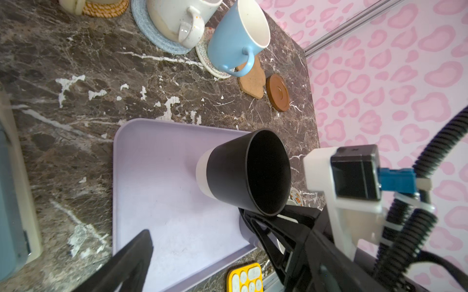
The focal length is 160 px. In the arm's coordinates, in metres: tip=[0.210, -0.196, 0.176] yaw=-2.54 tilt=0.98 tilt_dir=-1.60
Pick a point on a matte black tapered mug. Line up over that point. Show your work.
Matte black tapered mug: pixel (227, 173)
Where the gripper would land: (141, 216)
Gap right in the image: about 0.047 m
Gap up in the image: about 0.043 m
Image right, in the arm's axes = (cos(yaw), sin(yaw)) = (cos(-2.54), sin(-2.54)) = (-0.824, -0.566)
Image up, in the arm's axes = (-sin(yaw), cos(yaw)) = (0.566, -0.824)
Move = gap right * image right + gap up * image up = 0.047 * (-0.824, -0.566) + 0.043 * (0.566, -0.824) = (-0.014, -0.062) m
Target = tip + move = (0.210, -0.196) + (-0.014, -0.062) = (0.196, -0.258) m
Length of the move = sqrt((-0.014)^2 + (-0.062)^2) = 0.064 m
Lined up before moving (within 0.02 m)? 0.064 >= 0.02, so no
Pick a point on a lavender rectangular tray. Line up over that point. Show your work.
Lavender rectangular tray: pixel (156, 156)
Where the gripper would land: (141, 216)
Gap right in the image: about 0.011 m
Gap up in the image: about 0.075 m
Image right, in the arm's axes = (cos(yaw), sin(yaw)) = (cos(-2.54), sin(-2.54)) = (-0.824, -0.566)
Image up, in the arm's axes = (-sin(yaw), cos(yaw)) = (0.566, -0.824)
Move = gap right * image right + gap up * image up = 0.011 * (-0.824, -0.566) + 0.075 * (0.566, -0.824) = (0.033, -0.068) m
Target = tip + move = (0.210, -0.196) + (0.033, -0.068) = (0.243, -0.264) m
Length of the move = sqrt(0.033^2 + (-0.068)^2) = 0.076 m
Lined up before moving (within 0.02 m)? 0.076 >= 0.02, so no
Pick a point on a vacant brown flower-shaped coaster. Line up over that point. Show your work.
Vacant brown flower-shaped coaster: pixel (253, 81)
Where the gripper would land: (141, 216)
Gap right in the image: about 0.227 m
Gap up in the image: about 0.288 m
Image right, in the arm's axes = (cos(yaw), sin(yaw)) = (cos(-2.54), sin(-2.54)) = (-0.824, -0.566)
Image up, in the arm's axes = (-sin(yaw), cos(yaw)) = (0.566, -0.824)
Move = gap right * image right + gap up * image up = 0.227 * (-0.824, -0.566) + 0.288 * (0.566, -0.824) = (-0.024, -0.366) m
Target = tip + move = (0.210, -0.196) + (-0.024, -0.366) = (0.186, -0.562) m
Length of the move = sqrt((-0.024)^2 + (-0.366)^2) = 0.367 m
Lined up before moving (within 0.02 m)? 0.367 >= 0.02, so no
